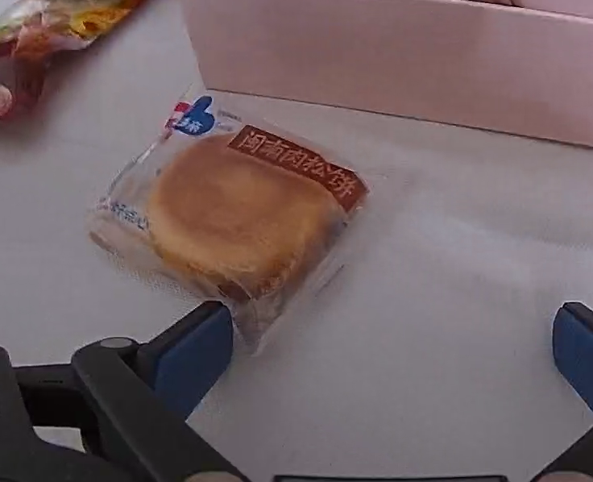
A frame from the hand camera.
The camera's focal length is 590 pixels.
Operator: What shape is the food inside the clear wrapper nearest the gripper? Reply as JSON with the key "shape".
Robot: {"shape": "round"}
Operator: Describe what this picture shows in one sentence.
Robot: A gripper with blue pads is positioned over a white surface near a golden-brown pastry in a clear wrapper, with a pink box behind it and another colourful package at the top left.
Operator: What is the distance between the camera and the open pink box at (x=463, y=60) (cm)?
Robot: ~17.6 cm
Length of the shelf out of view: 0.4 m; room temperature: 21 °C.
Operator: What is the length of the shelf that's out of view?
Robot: The shelf out of view is 0.4 m long.
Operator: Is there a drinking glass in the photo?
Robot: No, there is no drinking glass in view.
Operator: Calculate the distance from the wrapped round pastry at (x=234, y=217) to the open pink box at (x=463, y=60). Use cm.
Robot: ~8.5 cm
